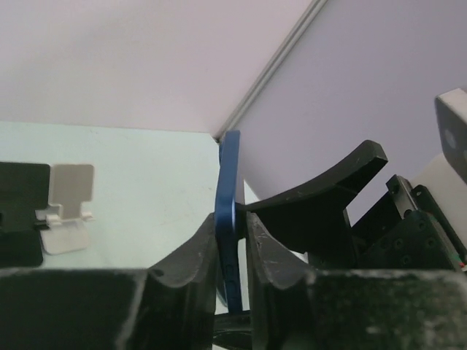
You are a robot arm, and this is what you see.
- How far does the hand have to reach forward to get level with the small white holder at (x=69, y=208)? Roughly is fine. Don't use digits.
- Seventeen centimetres
- Looking at the image, is the small white holder at (x=69, y=208) situated on the gripper's left or right?
- Left
